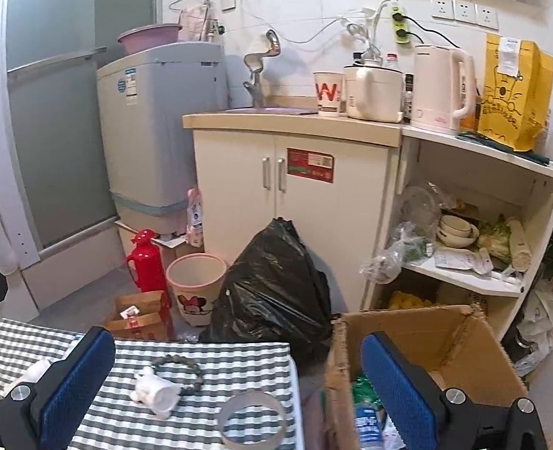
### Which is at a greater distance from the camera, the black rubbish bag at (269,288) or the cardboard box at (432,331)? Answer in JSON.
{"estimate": "black rubbish bag"}

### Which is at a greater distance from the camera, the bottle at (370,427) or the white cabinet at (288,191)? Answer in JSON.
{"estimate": "white cabinet"}

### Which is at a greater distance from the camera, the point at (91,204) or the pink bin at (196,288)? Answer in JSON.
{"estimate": "point at (91,204)"}

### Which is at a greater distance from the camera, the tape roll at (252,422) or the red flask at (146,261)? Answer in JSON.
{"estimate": "red flask"}

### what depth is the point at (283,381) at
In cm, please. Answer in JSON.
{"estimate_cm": 36.4}

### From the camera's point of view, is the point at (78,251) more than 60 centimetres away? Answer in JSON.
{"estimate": true}

